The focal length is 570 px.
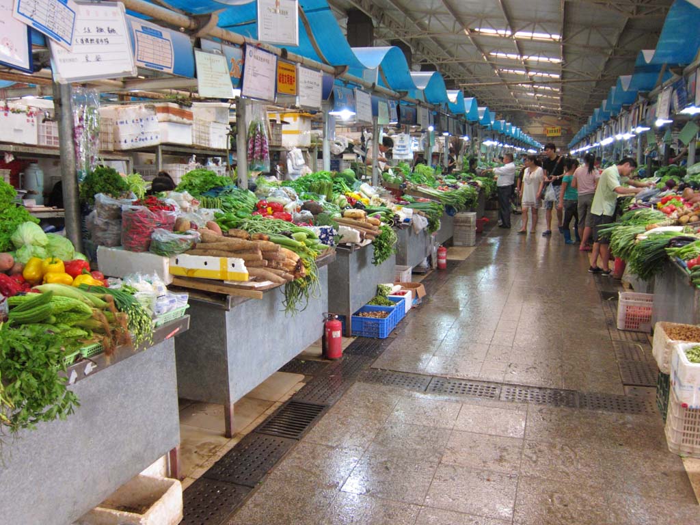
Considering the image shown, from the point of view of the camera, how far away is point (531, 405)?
4379 mm

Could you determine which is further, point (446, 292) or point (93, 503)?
point (446, 292)

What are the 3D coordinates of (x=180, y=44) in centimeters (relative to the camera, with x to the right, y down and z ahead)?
(-125, -162, 425)

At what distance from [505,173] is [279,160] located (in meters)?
5.81

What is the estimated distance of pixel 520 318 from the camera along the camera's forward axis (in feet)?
22.1

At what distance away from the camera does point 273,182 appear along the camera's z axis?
675 centimetres

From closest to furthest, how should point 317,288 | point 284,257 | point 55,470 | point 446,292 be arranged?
point 55,470 → point 284,257 → point 317,288 → point 446,292

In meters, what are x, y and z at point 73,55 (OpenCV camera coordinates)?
(-1.56, -1.17, 3.24)

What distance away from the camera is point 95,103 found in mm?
4039

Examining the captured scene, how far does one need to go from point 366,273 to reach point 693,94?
16.9 feet

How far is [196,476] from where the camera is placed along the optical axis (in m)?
3.44

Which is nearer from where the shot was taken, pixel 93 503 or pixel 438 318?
pixel 93 503

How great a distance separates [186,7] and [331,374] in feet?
10.4

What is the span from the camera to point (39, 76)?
4922mm

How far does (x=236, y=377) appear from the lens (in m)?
3.87

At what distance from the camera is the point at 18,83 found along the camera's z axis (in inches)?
238

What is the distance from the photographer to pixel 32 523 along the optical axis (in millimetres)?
2371

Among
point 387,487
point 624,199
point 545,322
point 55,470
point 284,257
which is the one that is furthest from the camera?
point 624,199

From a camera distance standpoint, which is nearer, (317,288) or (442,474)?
(442,474)

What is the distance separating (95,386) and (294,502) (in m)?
1.26

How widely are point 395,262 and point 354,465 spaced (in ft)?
14.9

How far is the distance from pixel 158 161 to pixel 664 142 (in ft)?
33.1

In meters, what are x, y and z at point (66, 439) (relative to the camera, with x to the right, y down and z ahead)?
(-1.24, 0.78, 2.52)
